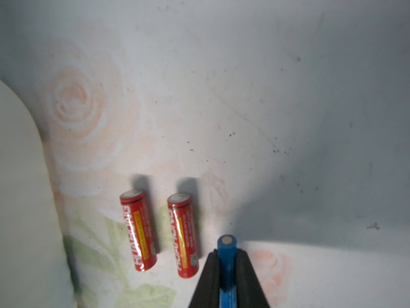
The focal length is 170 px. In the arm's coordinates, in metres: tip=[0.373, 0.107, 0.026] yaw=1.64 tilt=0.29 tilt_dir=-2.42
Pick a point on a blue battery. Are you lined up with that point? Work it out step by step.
Blue battery: pixel (226, 244)
Going straight down, the gripper lands at: (222, 256)
Error right in the image ~ 0.003 m
Error up in the image ~ 0.011 m
Image right, in the arm's axes = (cos(yaw), sin(yaw)) = (cos(1.64), sin(1.64)) = (-0.069, 0.998)
Image up, in the arm's axes = (-sin(yaw), cos(yaw)) = (-0.998, -0.069)
Move = error right * image right + error up * image up = 0.003 * (-0.069, 0.998) + 0.011 * (-0.998, -0.069) = (-0.011, 0.002) m
Goal = tip + move = (0.373, 0.107) + (-0.011, 0.002) = (0.362, 0.109) m
Distance to move = sqrt((-0.011)**2 + 0.002**2) = 0.011 m
Lined up (within 0.02 m)? 0.011 < 0.02, so yes
